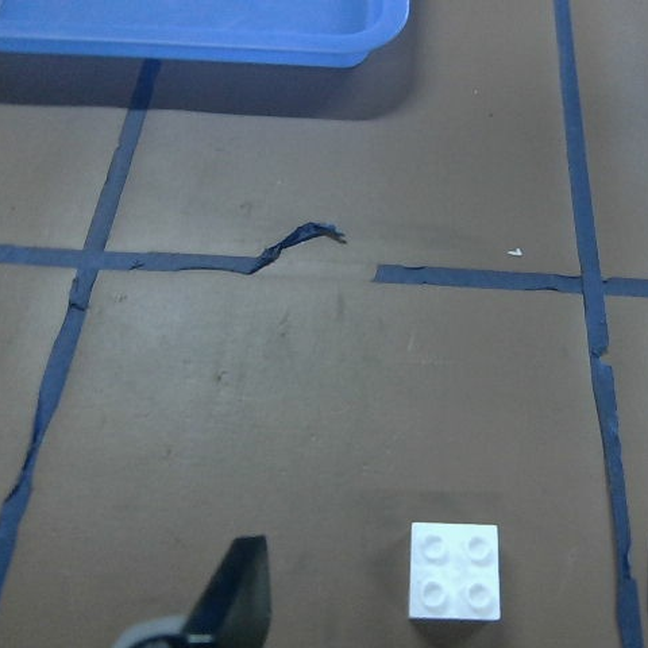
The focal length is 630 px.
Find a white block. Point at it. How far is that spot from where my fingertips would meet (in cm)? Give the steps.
Where the fingertips would meet: at (455, 550), depth ~ 16.0 cm
White block: at (455, 556), depth ~ 22.4 cm
Ahead = object depth - fingertip depth = 22.4 - 16.0 = 6.4 cm
Right of the fingertips ~ 0.5 cm
Down from the fingertips ~ 2.5 cm
Distance = sqrt(ahead**2 + right**2 + down**2) = sqrt(6.4**2 + 0.5**2 + 2.5**2) = 6.9 cm
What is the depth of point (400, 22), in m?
0.333
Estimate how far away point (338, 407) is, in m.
0.269
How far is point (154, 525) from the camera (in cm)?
24.4
